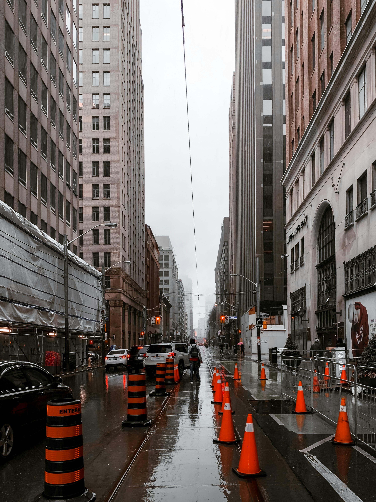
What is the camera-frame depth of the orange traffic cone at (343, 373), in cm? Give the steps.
Opposite edges: (343, 364), (343, 384)
True size across the line of sight ≈ 39.2 cm
Size in pixels = 384 - 364 = 20 px
Focal length ≈ 500 px
Depth = focal length * true size / size in pixels = 500 * 39.2 / 20 = 980.0 cm
